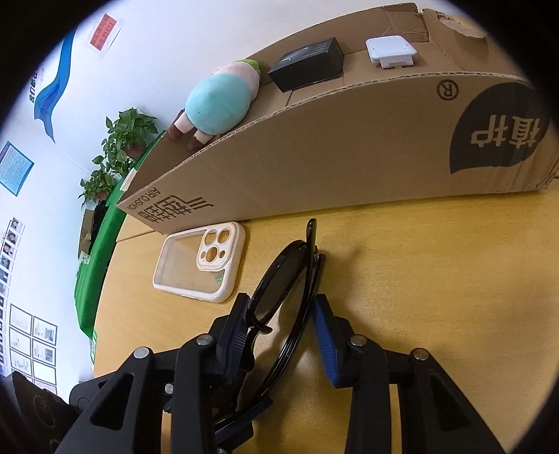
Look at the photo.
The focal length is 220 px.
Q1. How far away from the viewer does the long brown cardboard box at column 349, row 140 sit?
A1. approx. 9 centimetres

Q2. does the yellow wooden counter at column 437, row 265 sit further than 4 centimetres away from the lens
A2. yep

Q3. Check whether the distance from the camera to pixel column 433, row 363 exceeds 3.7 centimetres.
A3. yep

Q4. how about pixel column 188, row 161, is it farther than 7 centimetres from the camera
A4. yep

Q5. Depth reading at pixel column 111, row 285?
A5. approx. 40 centimetres

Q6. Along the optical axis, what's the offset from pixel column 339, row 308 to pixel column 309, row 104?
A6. approx. -5 centimetres

